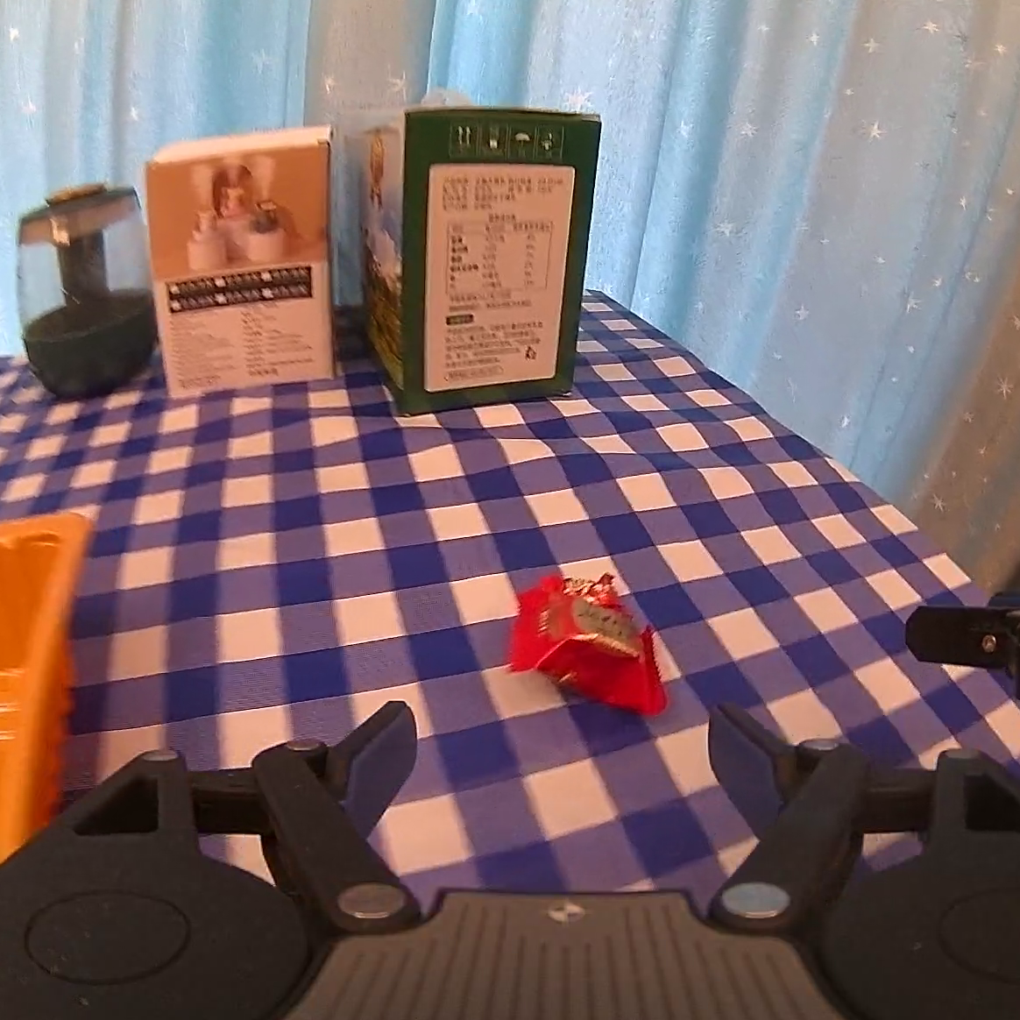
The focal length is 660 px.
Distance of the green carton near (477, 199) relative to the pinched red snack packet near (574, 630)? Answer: 26.8 cm
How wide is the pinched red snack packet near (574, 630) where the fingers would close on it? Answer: 5.8 cm
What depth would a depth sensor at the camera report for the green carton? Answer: 34.9 cm
